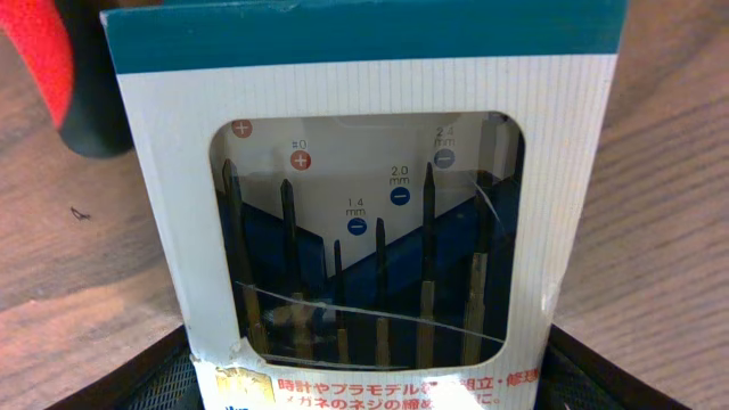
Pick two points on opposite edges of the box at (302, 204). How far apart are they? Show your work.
Real span ~ 7.2 cm
Opposite edges: (152, 204), (581, 204)
Span in pixels = 581 - 152 = 429 px
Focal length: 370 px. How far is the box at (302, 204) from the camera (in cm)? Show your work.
Depth = focal length * real span / span in pixels = 370 * 7.2 / 429 = 6.2 cm
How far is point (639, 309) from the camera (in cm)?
9.8
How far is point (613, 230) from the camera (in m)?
0.090
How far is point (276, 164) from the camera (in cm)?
6.7
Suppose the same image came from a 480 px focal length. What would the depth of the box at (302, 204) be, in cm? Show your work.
Depth = focal length * real span / span in pixels = 480 * 7.2 / 429 = 8.1 cm
